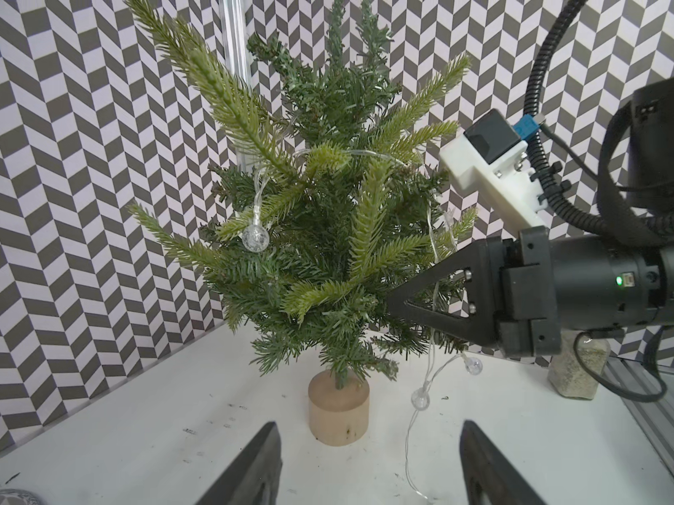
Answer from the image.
Prompt: For the point at column 651, row 132 and the point at column 636, row 70, whose distance to the camera is larger?
Response: the point at column 636, row 70

Prompt: Checking: how far is the point at column 54, row 474 from my camera right now in centimeters?
Response: about 29.4 cm

Prompt: Say how much deeper the point at column 11, row 374 sits than the point at column 561, row 250. Report lengths in centimeters.
Response: about 17.4 cm

Prompt: Taking 40 cm as the threshold, is the point at column 503, row 207 beyond it from the camera? Reply YES or NO.
Response: NO

Prompt: the depth at the point at column 235, row 437 in centimeters?
Response: about 33.1 cm

Prompt: What is the true 3D distance from the point at column 235, row 437 to the point at column 651, row 132 in centimeters?
Response: about 42.5 cm

Prompt: Could you work out the distance between the point at column 503, row 207 and the point at column 11, row 374 in centimeters?
Response: about 53.8 cm

Prompt: Tell me the distance between the point at column 54, row 474 and the point at column 636, row 70. Report lengths in centimeters.
Response: about 83.6 cm

